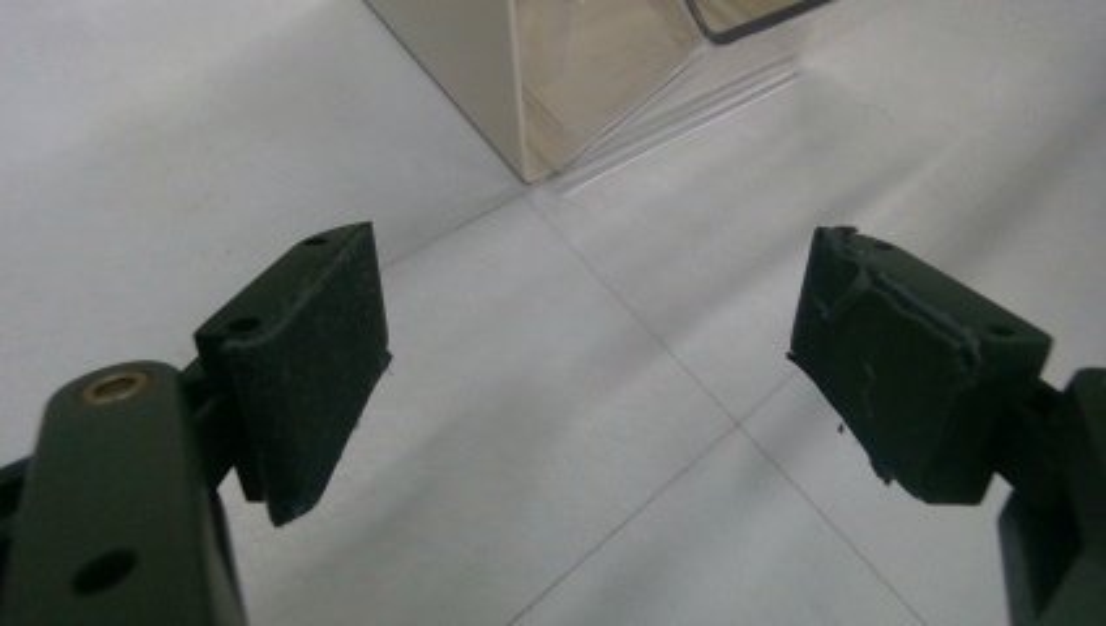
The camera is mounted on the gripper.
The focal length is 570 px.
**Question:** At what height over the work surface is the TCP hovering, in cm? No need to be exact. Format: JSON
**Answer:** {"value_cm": 4}

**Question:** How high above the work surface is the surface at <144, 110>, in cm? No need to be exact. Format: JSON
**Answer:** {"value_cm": 0}

